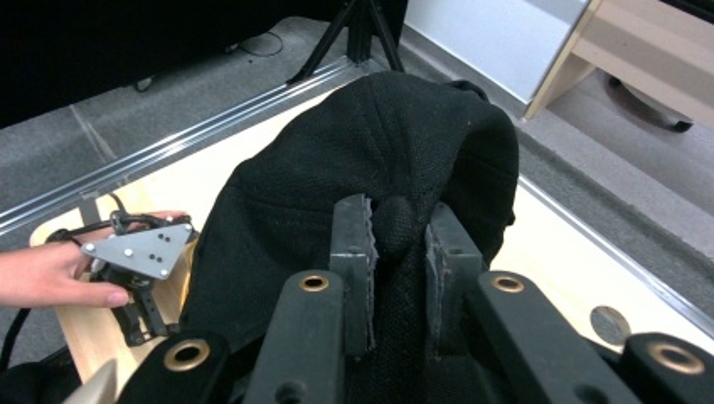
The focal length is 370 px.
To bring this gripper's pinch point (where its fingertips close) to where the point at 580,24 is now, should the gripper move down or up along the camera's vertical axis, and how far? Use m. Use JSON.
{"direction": "up", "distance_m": 0.607}

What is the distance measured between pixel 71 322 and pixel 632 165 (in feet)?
5.86

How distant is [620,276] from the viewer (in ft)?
1.61

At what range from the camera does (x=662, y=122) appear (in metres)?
1.61

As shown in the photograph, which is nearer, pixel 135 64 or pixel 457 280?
pixel 457 280

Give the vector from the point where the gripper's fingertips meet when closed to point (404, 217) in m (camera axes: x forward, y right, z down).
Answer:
(-0.018, 0.004, -0.004)

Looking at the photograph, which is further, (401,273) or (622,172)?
(622,172)

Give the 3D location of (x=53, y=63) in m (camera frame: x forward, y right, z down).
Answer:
(1.224, -1.020, -0.473)

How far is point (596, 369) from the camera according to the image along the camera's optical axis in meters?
0.05

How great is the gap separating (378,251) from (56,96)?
5.477ft

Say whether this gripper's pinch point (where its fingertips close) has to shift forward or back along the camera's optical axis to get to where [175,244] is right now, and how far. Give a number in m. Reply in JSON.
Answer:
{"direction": "forward", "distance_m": 0.239}

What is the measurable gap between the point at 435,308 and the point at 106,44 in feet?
5.36

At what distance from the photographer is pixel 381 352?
0.09 meters

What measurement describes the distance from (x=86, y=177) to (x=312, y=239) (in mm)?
1527

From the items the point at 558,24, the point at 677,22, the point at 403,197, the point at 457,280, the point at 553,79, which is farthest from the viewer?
the point at 553,79

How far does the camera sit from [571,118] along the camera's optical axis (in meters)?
1.59

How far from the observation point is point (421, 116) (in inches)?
4.56

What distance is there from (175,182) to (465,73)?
1499mm

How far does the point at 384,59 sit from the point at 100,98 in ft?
4.16

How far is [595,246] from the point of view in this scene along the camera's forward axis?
51.5cm

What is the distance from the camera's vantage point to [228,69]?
1.71m

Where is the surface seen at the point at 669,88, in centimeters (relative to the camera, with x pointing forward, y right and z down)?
(113.2, 98.0, -35.8)

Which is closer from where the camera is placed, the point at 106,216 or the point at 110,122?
the point at 106,216

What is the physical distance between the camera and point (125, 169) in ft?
4.40

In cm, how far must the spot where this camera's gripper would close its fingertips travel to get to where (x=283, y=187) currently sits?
4.2

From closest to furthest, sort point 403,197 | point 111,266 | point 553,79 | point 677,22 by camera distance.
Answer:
1. point 403,197
2. point 111,266
3. point 677,22
4. point 553,79

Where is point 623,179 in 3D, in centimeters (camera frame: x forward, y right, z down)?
(140.2, 103.9, -9.2)
